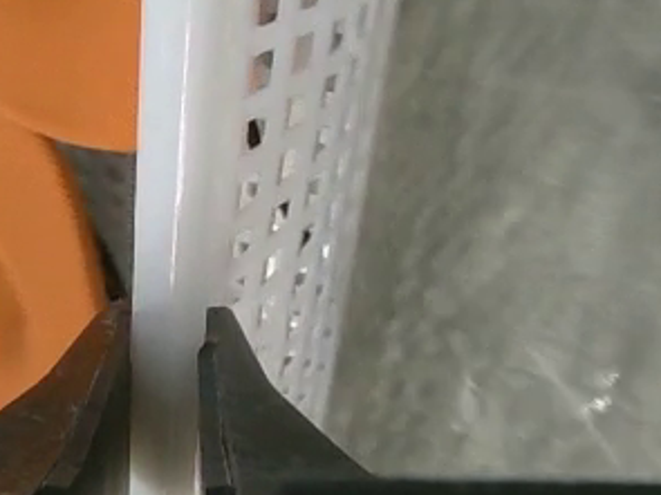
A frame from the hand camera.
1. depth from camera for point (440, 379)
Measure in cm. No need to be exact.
About 23 centimeters.
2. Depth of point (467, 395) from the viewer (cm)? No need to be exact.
About 22 centimeters.
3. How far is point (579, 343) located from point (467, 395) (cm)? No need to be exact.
About 4 centimeters.
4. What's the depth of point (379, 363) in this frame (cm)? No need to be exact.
About 24 centimeters.
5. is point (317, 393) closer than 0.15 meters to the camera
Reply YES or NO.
NO.
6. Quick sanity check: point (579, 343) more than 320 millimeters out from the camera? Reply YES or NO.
NO.
